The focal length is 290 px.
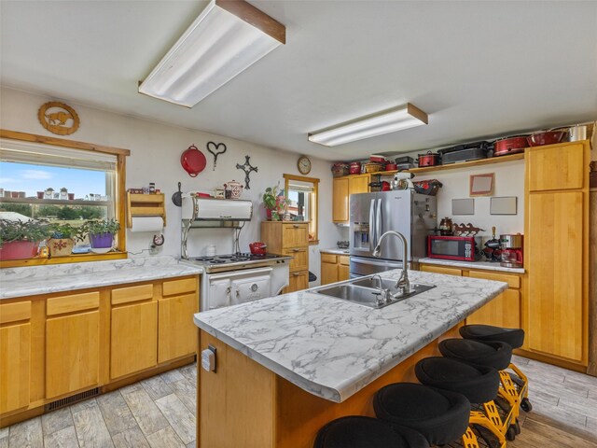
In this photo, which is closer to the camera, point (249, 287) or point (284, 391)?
point (284, 391)

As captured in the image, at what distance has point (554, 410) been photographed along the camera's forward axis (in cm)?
219

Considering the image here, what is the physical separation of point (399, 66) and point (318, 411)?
2.08m

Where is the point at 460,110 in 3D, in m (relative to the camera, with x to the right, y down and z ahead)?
(1.52, -1.07, 2.76)

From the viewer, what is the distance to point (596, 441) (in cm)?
188

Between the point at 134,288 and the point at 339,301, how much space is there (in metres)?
1.78

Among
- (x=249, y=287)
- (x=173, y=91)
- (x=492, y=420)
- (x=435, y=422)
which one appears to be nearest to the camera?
(x=435, y=422)

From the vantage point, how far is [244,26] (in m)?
1.47

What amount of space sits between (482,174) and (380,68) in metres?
2.58

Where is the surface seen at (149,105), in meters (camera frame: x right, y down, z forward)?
(-1.36, -1.09, 2.69)

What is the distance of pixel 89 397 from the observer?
90.7 inches

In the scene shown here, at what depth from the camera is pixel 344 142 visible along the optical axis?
3.68 meters

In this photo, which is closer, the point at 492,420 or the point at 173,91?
the point at 492,420

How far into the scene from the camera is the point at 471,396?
133cm

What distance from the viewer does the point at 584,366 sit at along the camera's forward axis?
9.00 feet

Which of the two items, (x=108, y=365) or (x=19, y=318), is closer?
(x=19, y=318)

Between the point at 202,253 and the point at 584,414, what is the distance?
3.67 metres

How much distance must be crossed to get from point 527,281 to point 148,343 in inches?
146

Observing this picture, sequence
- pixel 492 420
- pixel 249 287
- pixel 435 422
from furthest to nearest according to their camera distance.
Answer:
pixel 249 287 > pixel 492 420 > pixel 435 422

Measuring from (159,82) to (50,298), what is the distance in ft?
5.64

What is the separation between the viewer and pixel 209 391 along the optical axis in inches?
55.1

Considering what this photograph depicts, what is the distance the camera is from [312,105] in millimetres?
2664

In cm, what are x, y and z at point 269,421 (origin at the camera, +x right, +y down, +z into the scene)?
(-11, 71, 106)
